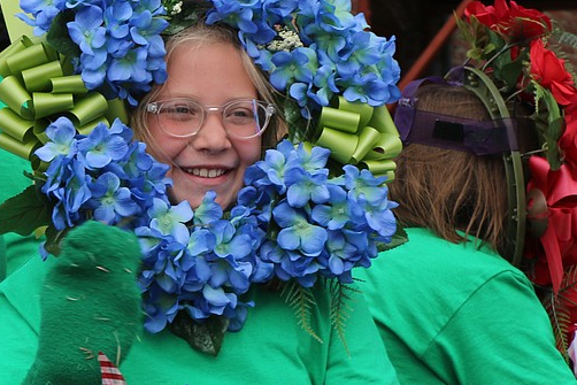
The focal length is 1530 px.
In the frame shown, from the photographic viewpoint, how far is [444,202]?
328 cm

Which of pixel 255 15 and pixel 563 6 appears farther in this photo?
pixel 563 6

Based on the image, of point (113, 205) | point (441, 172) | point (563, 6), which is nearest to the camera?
point (113, 205)

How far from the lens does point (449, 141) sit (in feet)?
11.0

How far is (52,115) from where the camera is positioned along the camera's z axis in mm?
2520

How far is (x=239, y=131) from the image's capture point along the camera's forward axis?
2609 mm

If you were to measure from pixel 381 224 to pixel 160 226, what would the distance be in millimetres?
377

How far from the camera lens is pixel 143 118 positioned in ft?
8.49

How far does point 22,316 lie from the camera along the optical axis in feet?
8.18

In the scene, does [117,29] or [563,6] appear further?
[563,6]

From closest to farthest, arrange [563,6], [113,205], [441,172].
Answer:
1. [113,205]
2. [441,172]
3. [563,6]

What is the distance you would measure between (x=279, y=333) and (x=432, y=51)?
228 inches

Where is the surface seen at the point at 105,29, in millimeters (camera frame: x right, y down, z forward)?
(-301, -268, 2505)

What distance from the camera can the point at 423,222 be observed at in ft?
10.7

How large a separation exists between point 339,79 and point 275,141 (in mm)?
161

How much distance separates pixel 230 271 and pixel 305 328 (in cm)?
17

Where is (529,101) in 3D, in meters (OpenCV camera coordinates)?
(0.56, -0.21, 3.62)

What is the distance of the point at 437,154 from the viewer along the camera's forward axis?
3.34 m

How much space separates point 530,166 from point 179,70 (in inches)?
45.6

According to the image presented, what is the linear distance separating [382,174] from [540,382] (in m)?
0.55

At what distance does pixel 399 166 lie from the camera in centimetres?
332

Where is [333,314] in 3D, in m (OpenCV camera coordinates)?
(0.08, 0.21, 2.66)

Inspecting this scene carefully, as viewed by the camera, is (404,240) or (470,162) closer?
(404,240)
